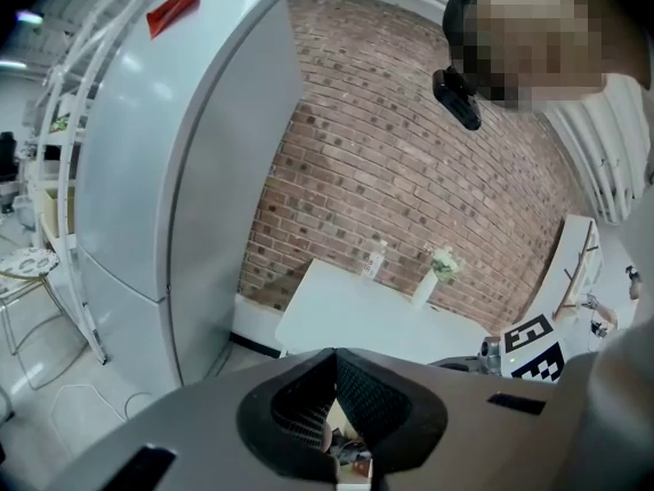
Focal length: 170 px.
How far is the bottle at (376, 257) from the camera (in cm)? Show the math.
Actual span ≈ 18.5 cm
Edges: (366, 277), (386, 241)
Apparent span = √((386 - 366)² + (277 - 241)²) = 41 px
Distance = focal length × actual span / apparent span = 170 × 18.5 / 41 = 76.7 cm
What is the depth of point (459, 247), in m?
0.858
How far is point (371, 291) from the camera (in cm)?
77.4
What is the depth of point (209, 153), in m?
0.312
